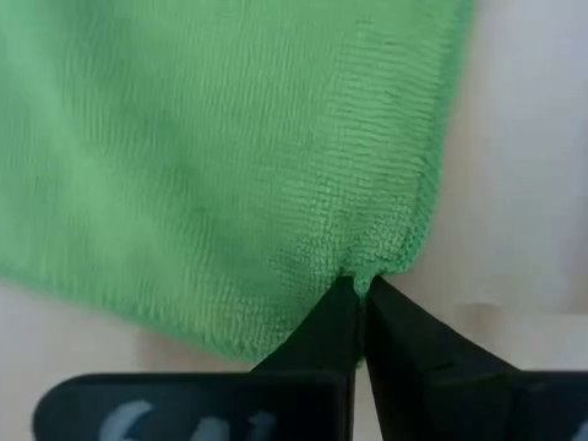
point (550, 91) camera depth - 99 millimeters
spatial distance point (205, 245) to point (55, 289) - 45 millimeters
3D distance between point (483, 34) and point (110, 237) - 114 millimeters
point (205, 245) depth from viewpoint - 111 millimeters
point (483, 34) z distance from camera - 100 millimeters
dist point (550, 91) to point (308, 48) - 65 millimeters
